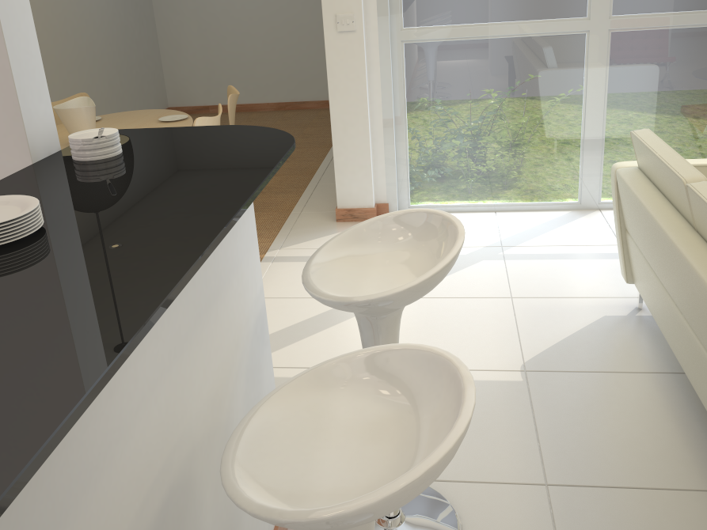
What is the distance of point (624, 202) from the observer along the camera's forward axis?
3.12 metres

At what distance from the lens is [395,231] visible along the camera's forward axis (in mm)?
2055

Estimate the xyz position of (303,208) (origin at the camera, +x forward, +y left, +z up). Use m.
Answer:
(5.24, 0.37, 0.43)

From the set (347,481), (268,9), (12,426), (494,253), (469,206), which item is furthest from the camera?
(268,9)

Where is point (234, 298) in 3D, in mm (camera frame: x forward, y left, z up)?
(1787, 302, -85)

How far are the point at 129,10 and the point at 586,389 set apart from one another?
707 cm

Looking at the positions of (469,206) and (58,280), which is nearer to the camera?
(58,280)

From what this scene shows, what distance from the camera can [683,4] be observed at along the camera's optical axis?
4214 mm

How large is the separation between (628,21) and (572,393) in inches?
102

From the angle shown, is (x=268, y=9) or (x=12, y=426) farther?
(x=268, y=9)

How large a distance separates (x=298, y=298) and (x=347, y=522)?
9.24 ft

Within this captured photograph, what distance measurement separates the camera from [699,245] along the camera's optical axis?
7.55ft

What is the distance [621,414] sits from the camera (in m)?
2.73

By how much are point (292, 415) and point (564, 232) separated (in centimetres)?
346

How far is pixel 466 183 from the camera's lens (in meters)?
4.85

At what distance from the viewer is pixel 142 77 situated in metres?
8.28

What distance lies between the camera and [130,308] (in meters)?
1.07

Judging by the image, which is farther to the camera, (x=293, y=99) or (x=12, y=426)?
(x=293, y=99)

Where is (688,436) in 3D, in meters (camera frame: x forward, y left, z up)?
(2.59, -1.21, -0.62)

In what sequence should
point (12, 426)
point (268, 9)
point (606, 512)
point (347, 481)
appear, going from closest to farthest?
point (12, 426) → point (347, 481) → point (606, 512) → point (268, 9)

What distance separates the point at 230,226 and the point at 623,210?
2.31 meters

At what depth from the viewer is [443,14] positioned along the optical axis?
4.41 metres

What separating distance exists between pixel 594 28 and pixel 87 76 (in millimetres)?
5045
